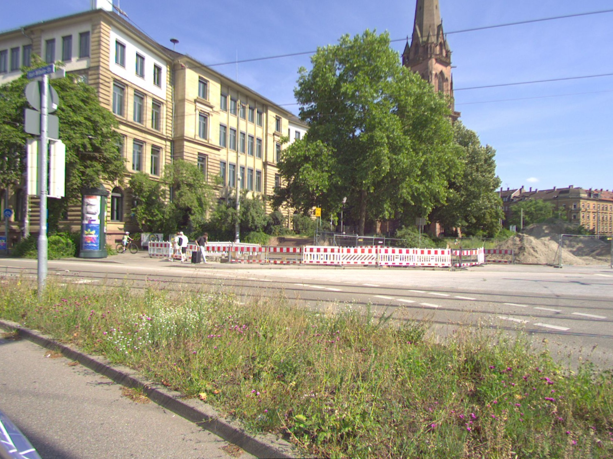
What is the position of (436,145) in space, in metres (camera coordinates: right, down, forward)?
(11.95, -7.51, 35.39)

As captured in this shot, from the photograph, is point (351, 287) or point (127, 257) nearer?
point (351, 287)

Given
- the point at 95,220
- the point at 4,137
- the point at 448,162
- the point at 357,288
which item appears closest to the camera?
the point at 357,288

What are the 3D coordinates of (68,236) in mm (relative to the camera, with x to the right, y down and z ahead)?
(-16026, 481, 25460)

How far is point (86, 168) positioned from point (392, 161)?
23.1m

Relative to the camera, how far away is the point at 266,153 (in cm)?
5228

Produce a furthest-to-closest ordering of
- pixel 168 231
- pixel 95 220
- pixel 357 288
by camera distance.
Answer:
pixel 168 231, pixel 95 220, pixel 357 288

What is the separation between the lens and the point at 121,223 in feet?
112

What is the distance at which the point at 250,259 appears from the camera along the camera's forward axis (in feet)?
82.3

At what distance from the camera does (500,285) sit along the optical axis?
12.9 metres

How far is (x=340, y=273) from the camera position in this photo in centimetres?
1817

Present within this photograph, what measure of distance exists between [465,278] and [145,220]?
1094 inches

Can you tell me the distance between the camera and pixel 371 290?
11205mm

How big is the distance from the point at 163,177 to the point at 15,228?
1455 cm

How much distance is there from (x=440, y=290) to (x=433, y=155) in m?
26.6

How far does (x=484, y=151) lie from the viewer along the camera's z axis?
44.0 m

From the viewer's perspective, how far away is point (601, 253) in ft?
107

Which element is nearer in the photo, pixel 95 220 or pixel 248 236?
pixel 95 220

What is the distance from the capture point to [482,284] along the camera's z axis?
521 inches

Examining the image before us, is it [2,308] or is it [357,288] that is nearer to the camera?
[2,308]

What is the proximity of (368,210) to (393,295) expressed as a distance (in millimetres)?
33619

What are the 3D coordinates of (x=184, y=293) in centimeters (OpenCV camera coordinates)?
(-327, 167, 1021)

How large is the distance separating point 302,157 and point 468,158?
61.3 ft
